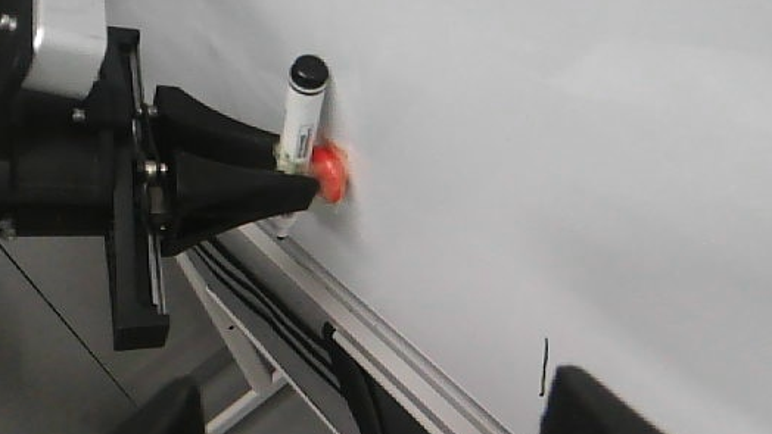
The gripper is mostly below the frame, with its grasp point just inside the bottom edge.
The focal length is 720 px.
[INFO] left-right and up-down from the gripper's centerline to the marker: Left by 2.6 centimeters, up by 2.7 centimeters.
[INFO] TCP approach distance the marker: 19.3 centimeters.
